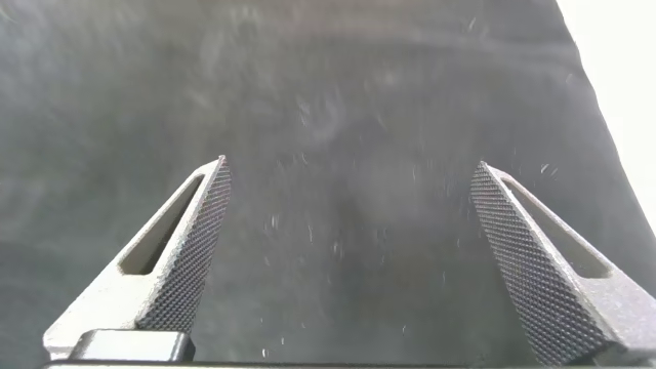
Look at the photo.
Input: Tell which is farther away: the spot at pixel (161, 192) or the spot at pixel (223, 52).
Output: spot at pixel (223, 52)
Input: Tell which is farther away: the spot at pixel (181, 109) or the spot at pixel (602, 27).
Output: spot at pixel (602, 27)
Input: Tell which is farther away: the spot at pixel (269, 106) or the spot at pixel (421, 309).
Output: spot at pixel (269, 106)
Input: What's the z-distance of the spot at pixel (314, 154) from the camera in centimetres? Number only.
Output: 25.0
